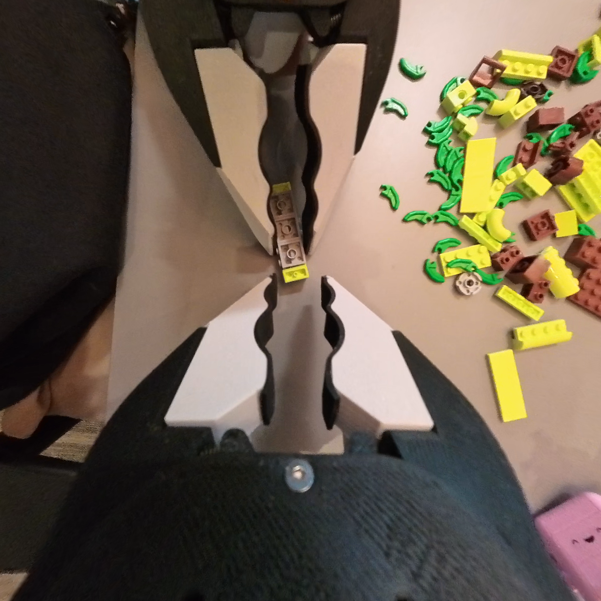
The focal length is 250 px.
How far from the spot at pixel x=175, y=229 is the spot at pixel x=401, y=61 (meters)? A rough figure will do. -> ~0.19 m
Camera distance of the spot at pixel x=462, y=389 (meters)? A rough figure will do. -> ~0.18 m
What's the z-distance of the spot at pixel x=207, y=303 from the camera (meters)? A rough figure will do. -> ~0.18 m
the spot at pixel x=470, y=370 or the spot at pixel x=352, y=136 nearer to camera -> The spot at pixel x=352, y=136
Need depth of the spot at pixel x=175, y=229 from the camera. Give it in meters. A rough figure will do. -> ~0.18 m
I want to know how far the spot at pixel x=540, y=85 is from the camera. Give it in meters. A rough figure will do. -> ~0.17 m
